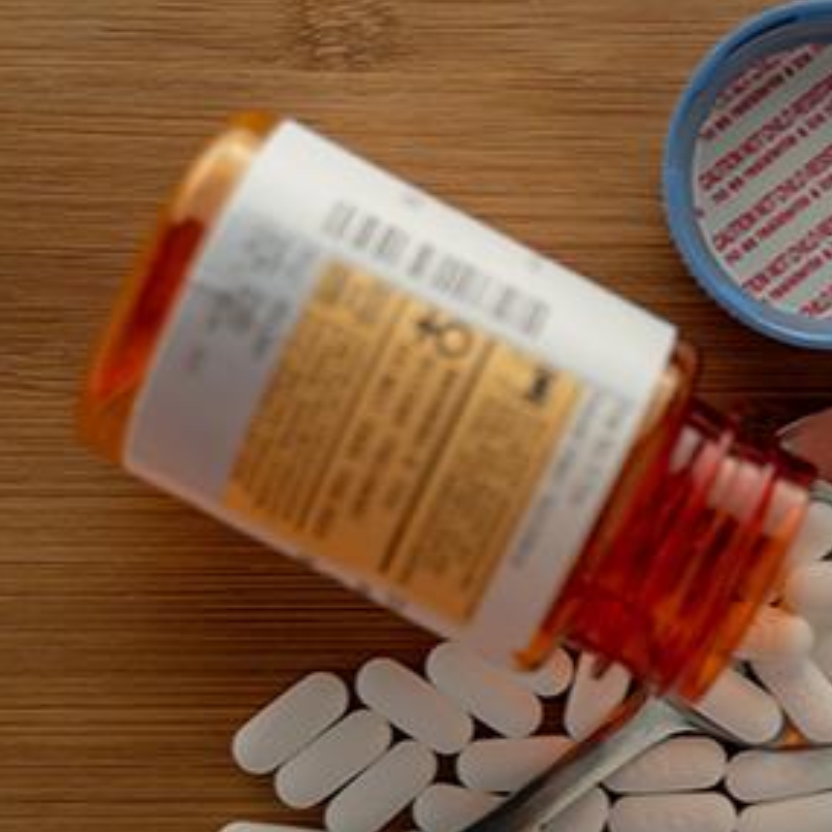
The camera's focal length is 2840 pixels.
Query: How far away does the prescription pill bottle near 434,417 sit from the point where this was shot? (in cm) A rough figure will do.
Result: 29 cm
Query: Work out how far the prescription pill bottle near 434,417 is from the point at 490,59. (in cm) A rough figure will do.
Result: 7 cm
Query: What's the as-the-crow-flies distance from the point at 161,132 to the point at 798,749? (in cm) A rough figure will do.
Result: 11 cm
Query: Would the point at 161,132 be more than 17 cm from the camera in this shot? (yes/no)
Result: yes
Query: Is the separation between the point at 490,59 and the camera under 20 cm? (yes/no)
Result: no
